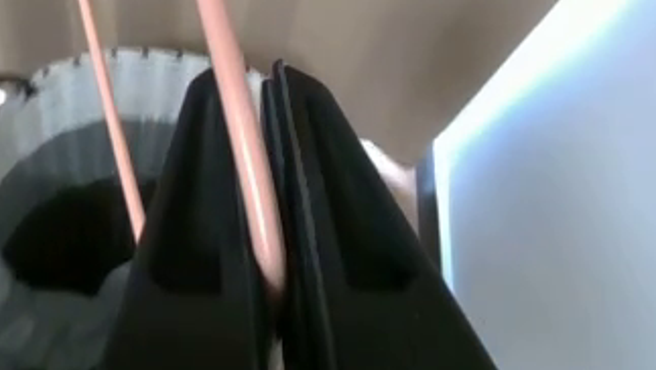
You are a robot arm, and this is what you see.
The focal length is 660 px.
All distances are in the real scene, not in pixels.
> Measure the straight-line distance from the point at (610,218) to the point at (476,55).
0.287 m or so.
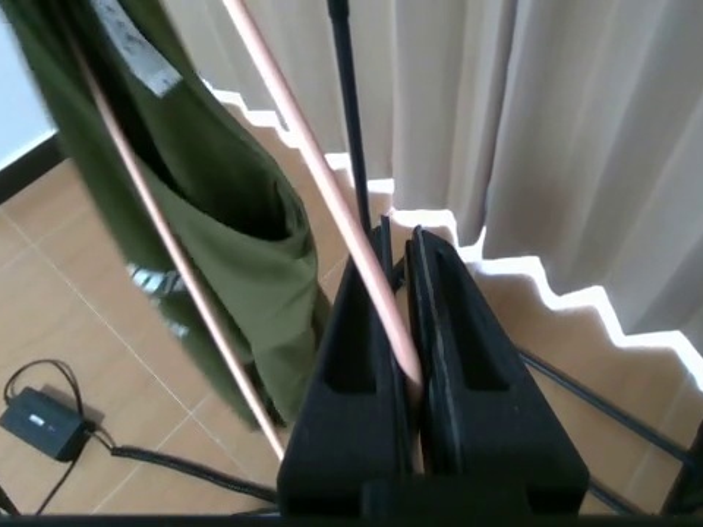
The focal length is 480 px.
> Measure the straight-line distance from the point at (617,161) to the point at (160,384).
1.084 m or so.
